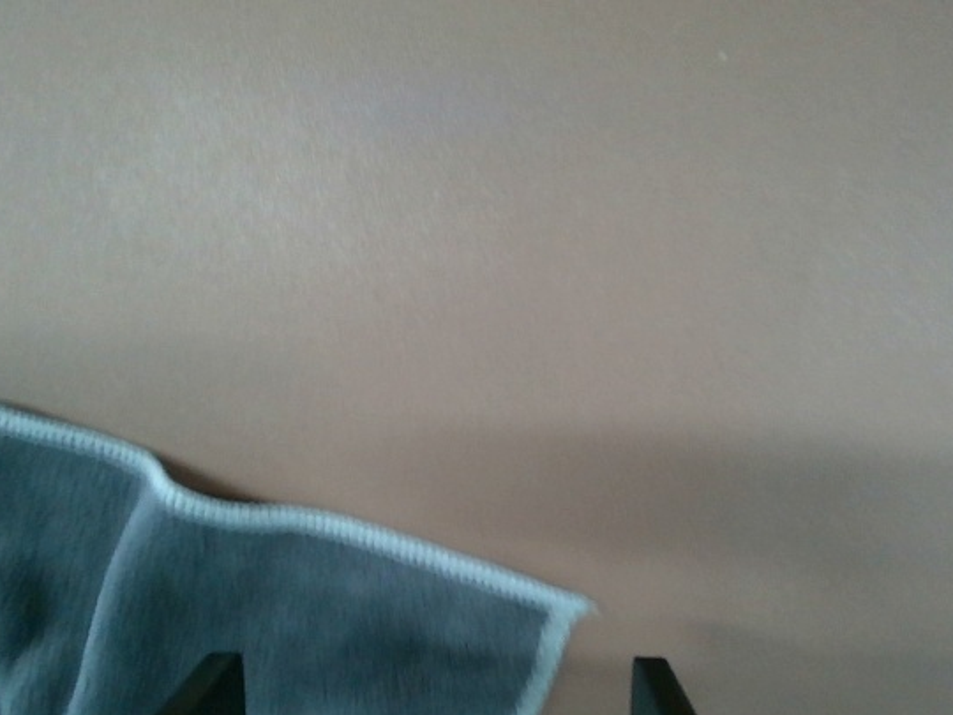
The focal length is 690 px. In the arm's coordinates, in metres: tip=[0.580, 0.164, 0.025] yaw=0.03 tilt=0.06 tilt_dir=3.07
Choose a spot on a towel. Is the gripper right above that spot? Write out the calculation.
Towel: pixel (83, 578)
Going straight down, the gripper lands at: (456, 627)
Error right in the picture ≈ -0.107 m
Error up in the picture ≈ 0.013 m
Picture right, in the arm's axes = (cos(yaw), sin(yaw)) = (cos(0.03), sin(0.03)) = (1.000, 0.030)
Picture up, in the arm's axes = (-sin(yaw), cos(yaw)) = (-0.030, 1.000)
Move = error right × picture right + error up × picture up = -0.107 × (1.000, 0.030) + 0.013 × (-0.030, 1.000) = (-0.107, 0.010) m
Target = tip + move = (0.580, 0.164) + (-0.107, 0.010) = (0.473, 0.174) m
Distance to move = √((-0.107)² + 0.010²) = 0.107 m
Lined up (within 0.02 m)? 0.107 ≥ 0.02, so no
